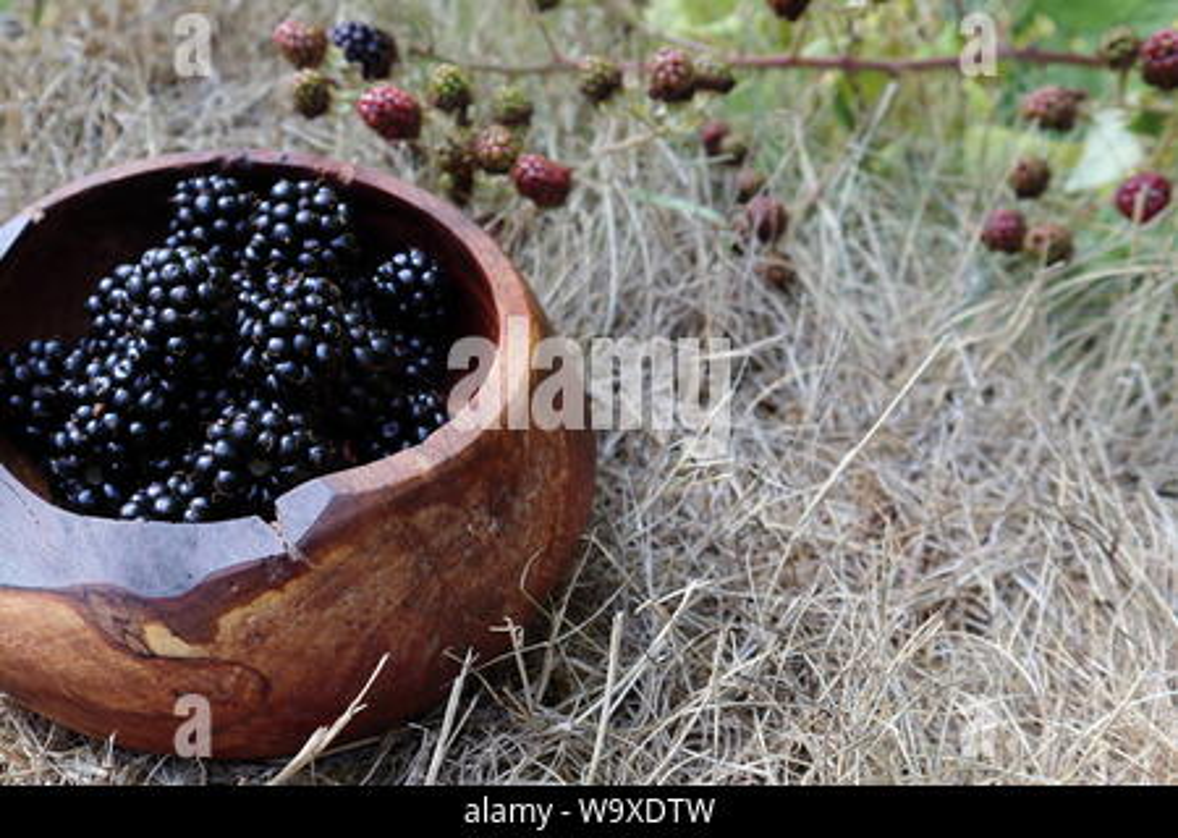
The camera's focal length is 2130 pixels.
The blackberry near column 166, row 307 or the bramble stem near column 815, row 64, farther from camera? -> bramble stem
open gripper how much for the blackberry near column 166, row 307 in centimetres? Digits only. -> 2.2
